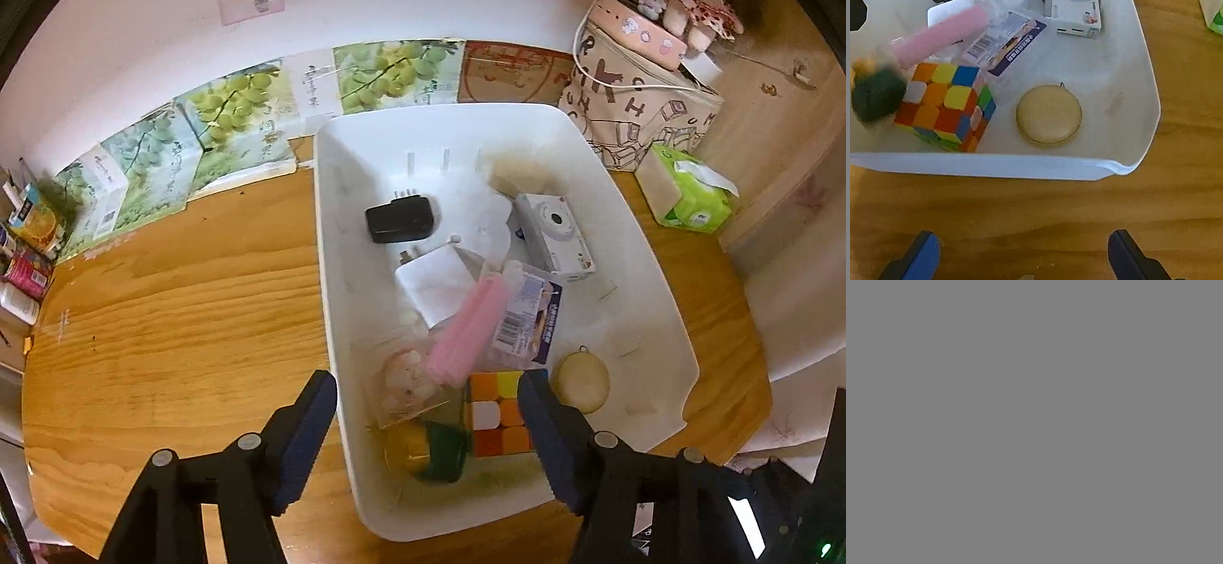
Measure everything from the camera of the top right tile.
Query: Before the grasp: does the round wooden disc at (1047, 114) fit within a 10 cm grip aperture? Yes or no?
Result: Yes
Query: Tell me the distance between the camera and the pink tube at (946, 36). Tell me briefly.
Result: 18.8 cm, roughly.
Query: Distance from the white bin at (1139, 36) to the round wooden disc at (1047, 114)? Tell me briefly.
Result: They're about 9.5 cm apart.
